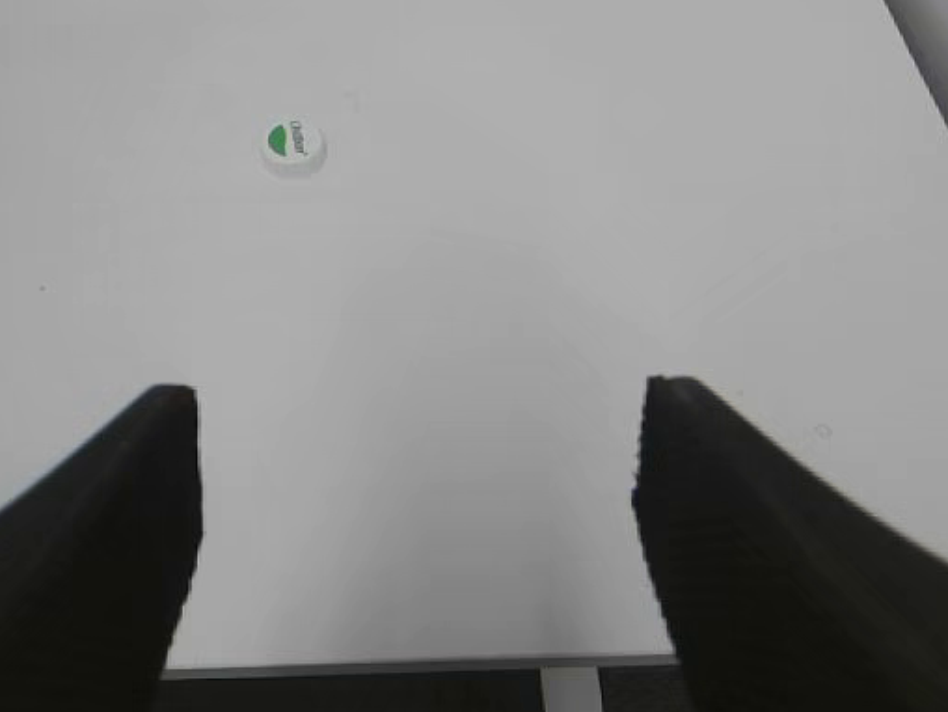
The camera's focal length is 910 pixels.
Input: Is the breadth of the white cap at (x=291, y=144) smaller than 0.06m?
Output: Yep.
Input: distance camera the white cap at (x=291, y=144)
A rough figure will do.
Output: About 0.45m.
